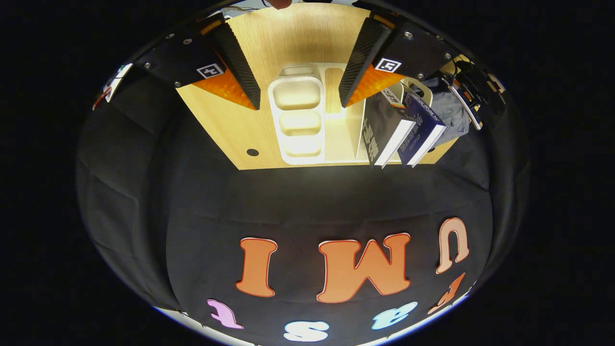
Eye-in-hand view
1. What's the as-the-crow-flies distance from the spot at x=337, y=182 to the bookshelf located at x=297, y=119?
roughly 43.1 cm
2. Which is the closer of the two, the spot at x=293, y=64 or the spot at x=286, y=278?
the spot at x=293, y=64
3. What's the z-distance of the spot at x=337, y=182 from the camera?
roughly 65.9 cm
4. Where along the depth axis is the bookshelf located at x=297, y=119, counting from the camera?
roughly 29.9 cm
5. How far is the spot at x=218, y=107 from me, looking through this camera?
roughly 39.6 cm
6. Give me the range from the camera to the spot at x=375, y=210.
roughly 54.9 cm
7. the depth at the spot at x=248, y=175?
roughly 73.2 cm
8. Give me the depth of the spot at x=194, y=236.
roughly 50.3 cm
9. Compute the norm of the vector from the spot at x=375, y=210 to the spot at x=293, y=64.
roughly 62.7 cm
